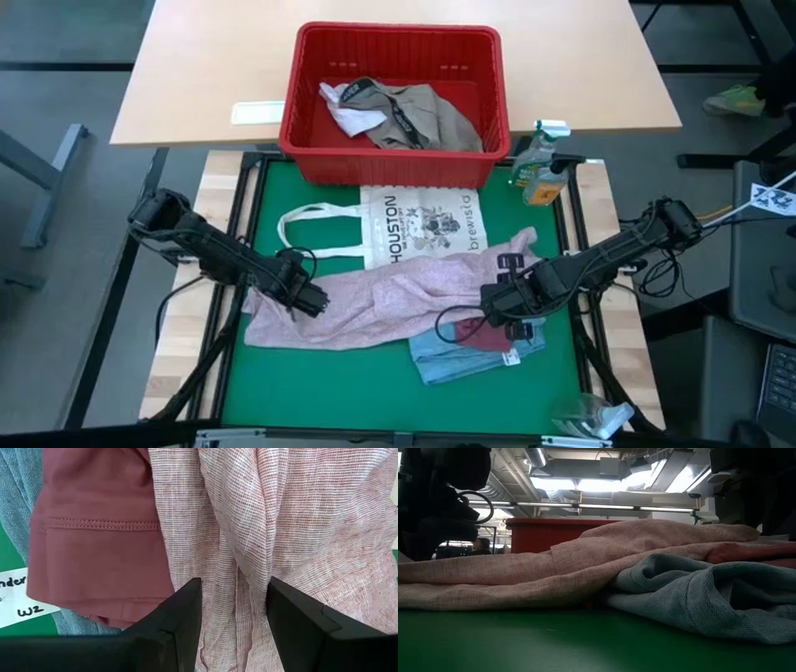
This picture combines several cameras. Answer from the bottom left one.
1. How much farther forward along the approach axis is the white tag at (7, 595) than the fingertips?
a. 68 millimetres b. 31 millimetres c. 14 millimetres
b
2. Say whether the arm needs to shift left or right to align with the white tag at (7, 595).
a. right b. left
b
